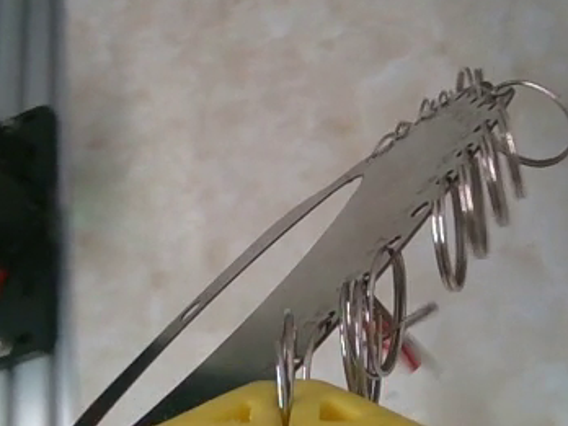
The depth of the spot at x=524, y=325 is 12.3 inches.
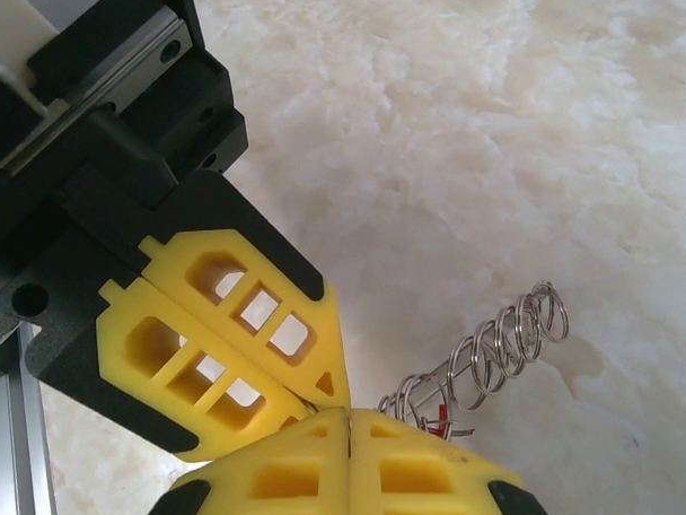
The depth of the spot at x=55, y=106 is 3.5 inches.
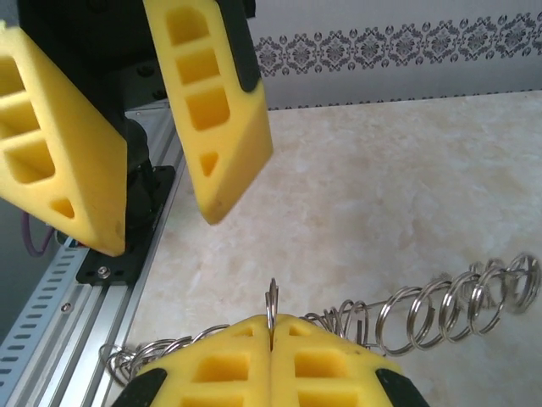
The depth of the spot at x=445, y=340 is 11.4 inches.
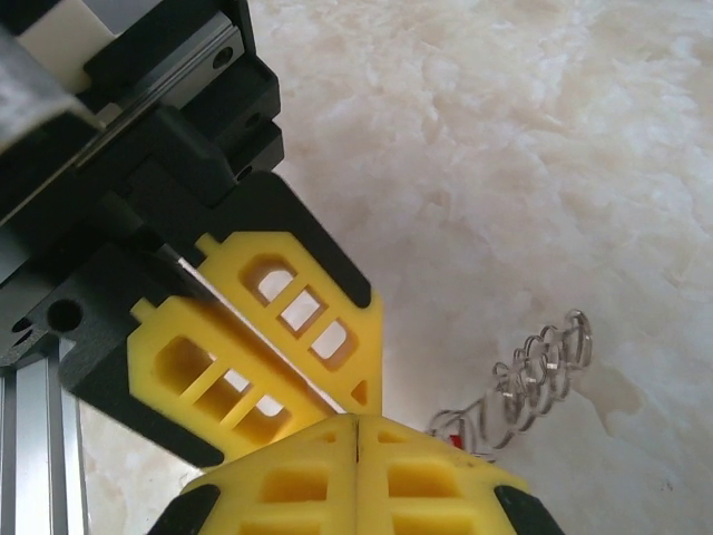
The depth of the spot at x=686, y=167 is 11.0 inches.
